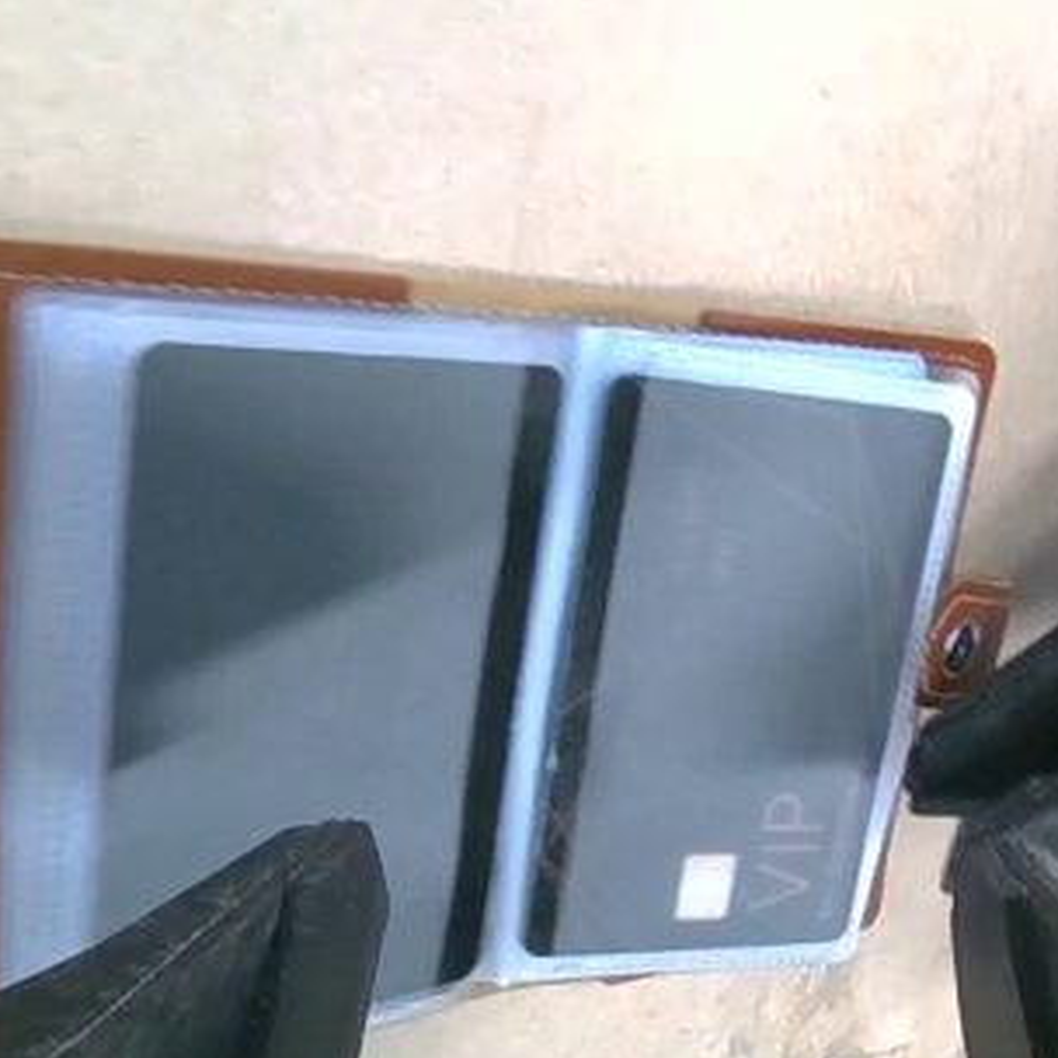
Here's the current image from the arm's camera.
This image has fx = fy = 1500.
Length of the grey credit card at (767,488)?
[a] 3.4 inches
[b] 6.7 inches
Answer: a
